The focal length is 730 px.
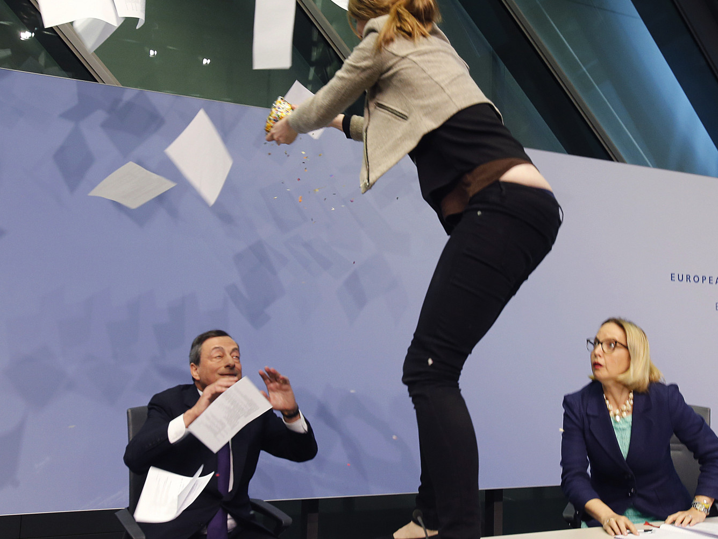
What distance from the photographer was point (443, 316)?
4.12ft

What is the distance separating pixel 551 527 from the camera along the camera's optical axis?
12.0ft

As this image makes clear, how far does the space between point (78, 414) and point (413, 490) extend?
4.46 ft

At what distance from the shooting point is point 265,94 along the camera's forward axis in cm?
357

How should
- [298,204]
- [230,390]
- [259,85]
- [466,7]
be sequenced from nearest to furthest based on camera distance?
[230,390], [298,204], [259,85], [466,7]

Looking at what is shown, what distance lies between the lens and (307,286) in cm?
300

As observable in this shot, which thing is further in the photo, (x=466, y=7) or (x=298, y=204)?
(x=466, y=7)

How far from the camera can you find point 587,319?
11.8ft

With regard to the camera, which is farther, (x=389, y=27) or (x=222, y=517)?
(x=222, y=517)

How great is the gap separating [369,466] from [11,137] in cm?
182

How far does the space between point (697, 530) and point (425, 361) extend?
107cm

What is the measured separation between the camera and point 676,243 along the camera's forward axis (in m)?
3.87

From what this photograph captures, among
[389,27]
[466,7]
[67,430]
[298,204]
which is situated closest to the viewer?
[389,27]

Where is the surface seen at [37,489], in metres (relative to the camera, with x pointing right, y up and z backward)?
(-1.07, -0.73, -2.50)

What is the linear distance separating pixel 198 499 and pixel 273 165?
1.37 m

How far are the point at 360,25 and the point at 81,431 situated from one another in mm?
1797

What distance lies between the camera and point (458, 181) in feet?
4.39

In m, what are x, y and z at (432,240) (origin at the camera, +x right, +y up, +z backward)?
(0.33, 0.13, -3.29)

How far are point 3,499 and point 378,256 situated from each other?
64.5 inches

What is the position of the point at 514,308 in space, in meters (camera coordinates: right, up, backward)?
(0.73, -0.18, -3.40)

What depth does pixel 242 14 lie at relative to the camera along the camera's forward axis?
3699 mm

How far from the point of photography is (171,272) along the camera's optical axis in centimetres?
279

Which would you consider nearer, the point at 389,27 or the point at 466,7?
the point at 389,27
